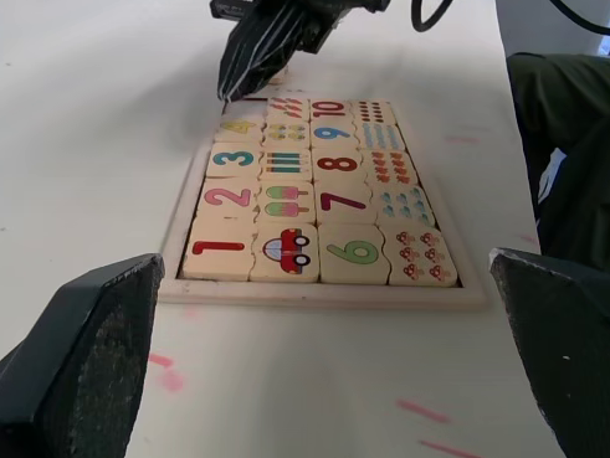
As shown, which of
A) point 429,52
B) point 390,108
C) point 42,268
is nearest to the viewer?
point 42,268

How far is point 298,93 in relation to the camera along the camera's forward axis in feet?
1.183

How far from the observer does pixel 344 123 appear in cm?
31.1

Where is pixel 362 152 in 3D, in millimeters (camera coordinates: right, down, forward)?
(33, -44, 281)

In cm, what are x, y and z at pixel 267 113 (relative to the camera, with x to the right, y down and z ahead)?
(-2.5, -7.6, 31.9)

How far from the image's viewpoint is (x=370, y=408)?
154mm

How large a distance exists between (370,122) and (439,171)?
0.208 ft

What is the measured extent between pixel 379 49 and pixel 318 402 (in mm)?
382

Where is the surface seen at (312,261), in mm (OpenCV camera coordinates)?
(3, 13, 202)

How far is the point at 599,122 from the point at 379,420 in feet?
2.820

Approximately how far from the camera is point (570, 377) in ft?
0.259

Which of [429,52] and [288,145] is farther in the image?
[429,52]

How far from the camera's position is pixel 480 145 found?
0.306 metres

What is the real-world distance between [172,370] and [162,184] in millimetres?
116

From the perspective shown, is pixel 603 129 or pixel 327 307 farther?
pixel 603 129

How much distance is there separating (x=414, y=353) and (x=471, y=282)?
47 millimetres

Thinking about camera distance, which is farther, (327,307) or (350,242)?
(350,242)

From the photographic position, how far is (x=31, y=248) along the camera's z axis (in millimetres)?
202

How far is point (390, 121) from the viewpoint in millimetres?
320

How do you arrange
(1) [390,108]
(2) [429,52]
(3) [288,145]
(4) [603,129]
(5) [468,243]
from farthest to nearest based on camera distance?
(4) [603,129], (2) [429,52], (1) [390,108], (3) [288,145], (5) [468,243]

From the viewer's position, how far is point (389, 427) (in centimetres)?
15.0

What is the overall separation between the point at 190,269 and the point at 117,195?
7.3 cm

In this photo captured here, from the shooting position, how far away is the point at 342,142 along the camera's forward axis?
0.290 metres
